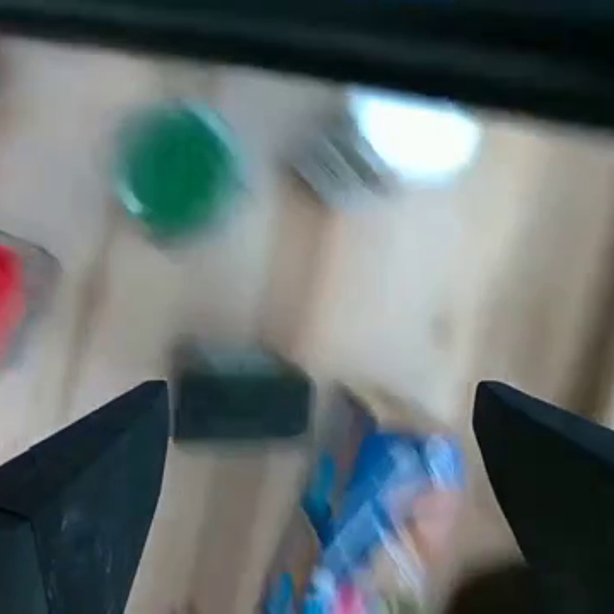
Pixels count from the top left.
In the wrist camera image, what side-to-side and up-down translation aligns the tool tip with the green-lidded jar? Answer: Left by 4.1 cm, then up by 3.8 cm.
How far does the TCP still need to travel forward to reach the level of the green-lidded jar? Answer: 9.2 cm.
